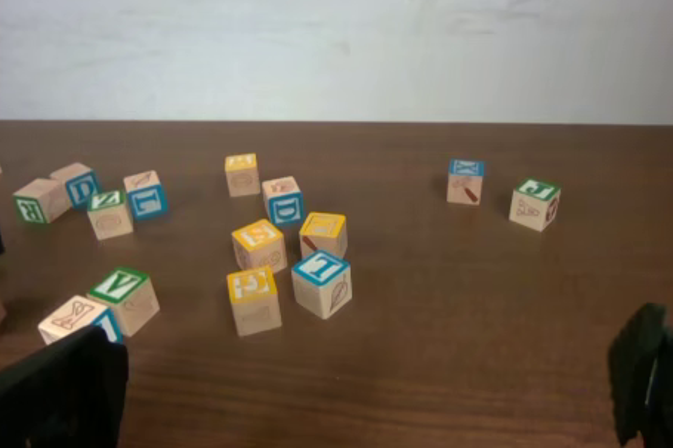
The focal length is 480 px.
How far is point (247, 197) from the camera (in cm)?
47.7
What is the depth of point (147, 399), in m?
0.282
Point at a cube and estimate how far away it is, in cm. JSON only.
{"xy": [323, 271], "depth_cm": 32.9}
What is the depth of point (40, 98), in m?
0.669
